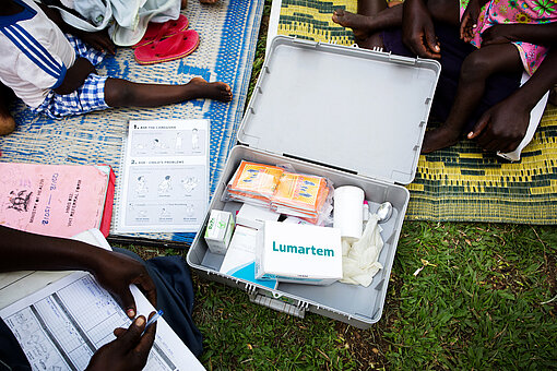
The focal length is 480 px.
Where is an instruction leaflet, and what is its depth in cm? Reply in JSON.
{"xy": [165, 177], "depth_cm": 125.2}
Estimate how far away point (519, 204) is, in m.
1.208
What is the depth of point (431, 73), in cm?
115.1
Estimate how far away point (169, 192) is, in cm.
123.5
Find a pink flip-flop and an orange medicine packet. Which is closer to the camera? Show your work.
Pink flip-flop: at (168, 48), depth: about 141.0 cm
Orange medicine packet: at (256, 180), depth: about 109.2 cm
Compare the depths: 109.2 < 141.0
Answer: orange medicine packet
